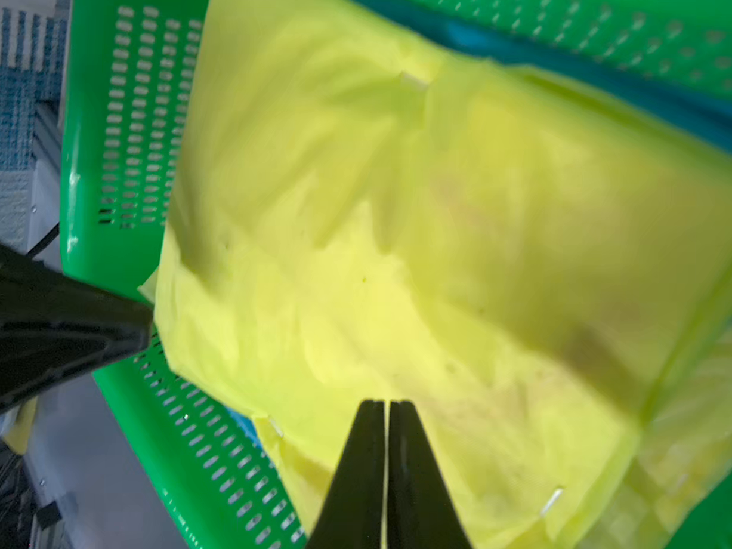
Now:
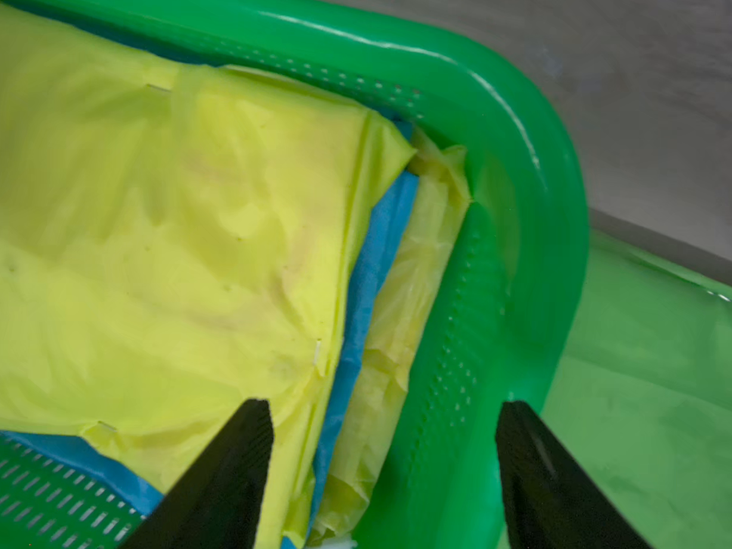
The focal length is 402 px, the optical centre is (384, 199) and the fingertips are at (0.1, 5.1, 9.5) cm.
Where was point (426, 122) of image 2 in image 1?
out of view
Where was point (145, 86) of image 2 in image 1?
[399, 75]
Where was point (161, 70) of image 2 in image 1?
[423, 56]
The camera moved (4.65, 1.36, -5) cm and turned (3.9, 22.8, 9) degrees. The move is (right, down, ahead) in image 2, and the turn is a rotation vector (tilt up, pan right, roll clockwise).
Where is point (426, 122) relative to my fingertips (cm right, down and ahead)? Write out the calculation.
In image 1: out of view, so can't triangulate
Depth ~ 17.4 cm
Right of the camera ~ 1.8 cm
Down from the camera ~ -3.1 cm
Offset = (right, down, depth) - fingertips = (1.8, -3.1, 17.4) - (0.1, 5.1, 9.5) = (1.7, -8.2, 7.9) cm
Would the fingertips close on that exact spot? no
